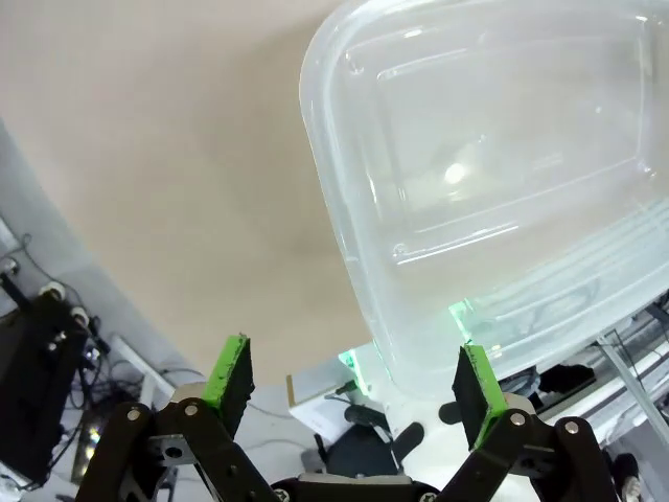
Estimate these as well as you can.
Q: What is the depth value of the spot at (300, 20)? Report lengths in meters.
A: Close to 0.174m.
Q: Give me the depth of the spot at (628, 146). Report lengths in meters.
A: The depth is 0.249m.
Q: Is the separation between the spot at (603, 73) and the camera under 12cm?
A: no
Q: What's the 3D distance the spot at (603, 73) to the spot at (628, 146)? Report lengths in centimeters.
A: roughly 7.9cm
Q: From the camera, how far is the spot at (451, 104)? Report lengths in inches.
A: Around 8.4in.
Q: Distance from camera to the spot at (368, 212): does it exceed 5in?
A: yes
